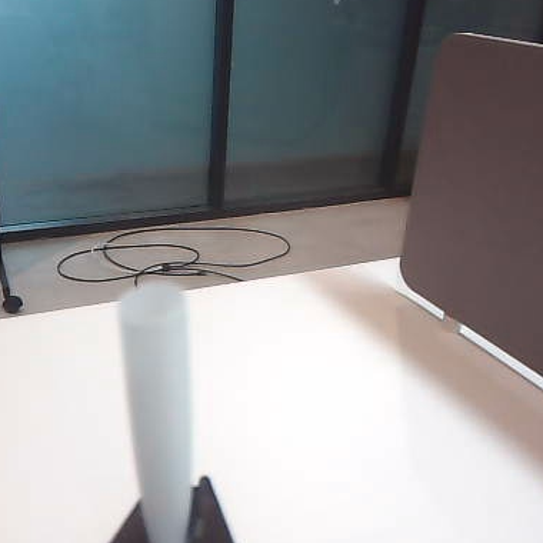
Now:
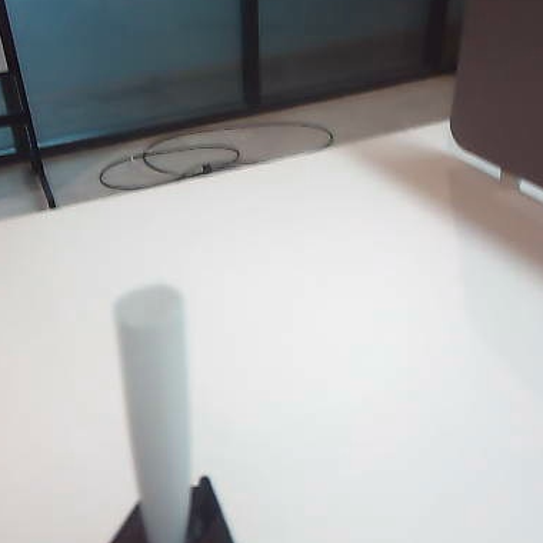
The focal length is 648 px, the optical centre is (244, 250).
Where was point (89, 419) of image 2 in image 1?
out of view
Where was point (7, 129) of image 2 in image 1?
out of view
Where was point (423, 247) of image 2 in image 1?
[371, 384]
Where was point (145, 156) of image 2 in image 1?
[105, 249]
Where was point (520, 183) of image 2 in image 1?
[461, 327]
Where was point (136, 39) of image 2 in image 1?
[109, 138]
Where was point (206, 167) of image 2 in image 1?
[165, 266]
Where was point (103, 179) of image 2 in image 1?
[61, 269]
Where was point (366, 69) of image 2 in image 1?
[325, 184]
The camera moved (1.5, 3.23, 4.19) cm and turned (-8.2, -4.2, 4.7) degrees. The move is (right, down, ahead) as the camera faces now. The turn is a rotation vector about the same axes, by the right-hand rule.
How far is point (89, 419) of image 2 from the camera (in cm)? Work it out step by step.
Same point in image 1: out of view, so can't triangulate
Depth: about 46.8 cm
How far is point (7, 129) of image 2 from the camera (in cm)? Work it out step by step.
Same point in image 1: out of view, so can't triangulate
Depth: about 246.0 cm
